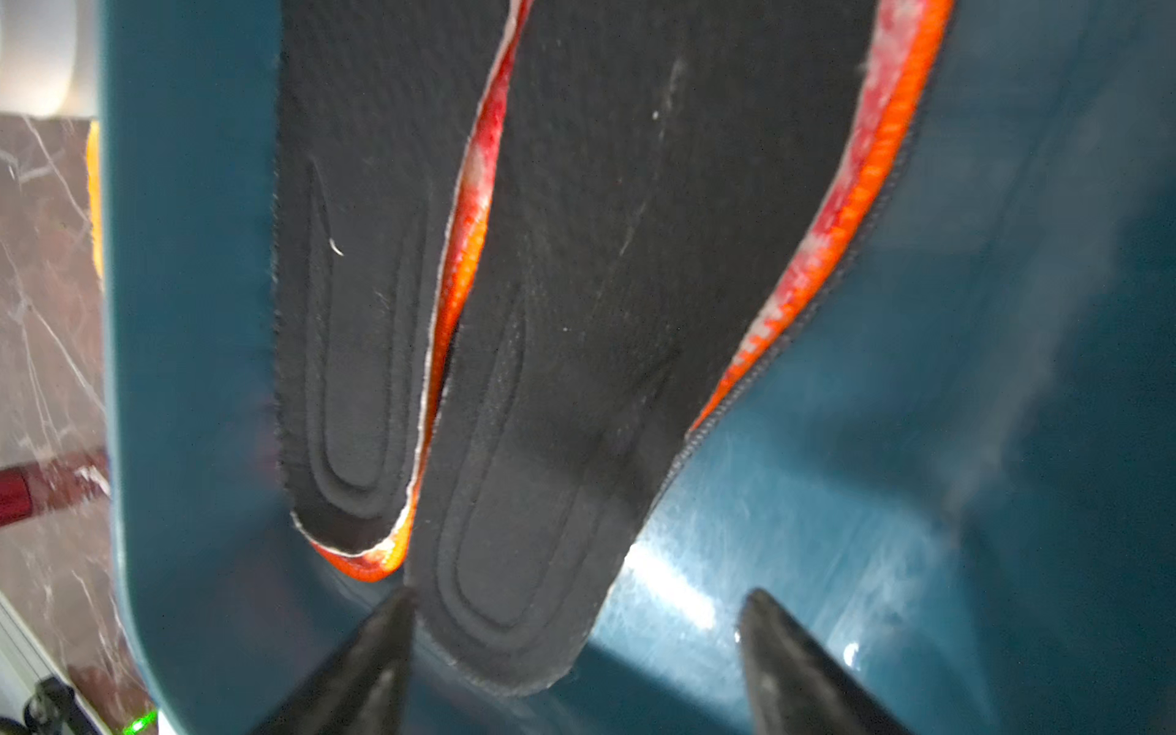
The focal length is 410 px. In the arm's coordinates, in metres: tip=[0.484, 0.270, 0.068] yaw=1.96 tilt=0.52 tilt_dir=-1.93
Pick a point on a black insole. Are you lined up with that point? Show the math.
Black insole: pixel (680, 118)
Spot straight below the gripper: (607, 556)
Error right in the image ~ 0.017 m
Error up in the image ~ 0.102 m
Image right, in the arm's axes = (cos(yaw), sin(yaw)) = (cos(1.96), sin(1.96)) = (-0.379, 0.925)
Image up, in the arm's axes = (-sin(yaw), cos(yaw)) = (-0.925, -0.379)
Move = error right * image right + error up * image up = 0.017 * (-0.379, 0.925) + 0.102 * (-0.925, -0.379) = (-0.101, -0.023) m
Goal = tip + move = (0.484, 0.270) + (-0.101, -0.023) = (0.383, 0.247) m
Distance to move = sqrt((-0.101)**2 + (-0.023)**2) = 0.104 m
Lined up (within 0.02 m)? 0.104 >= 0.02, so no
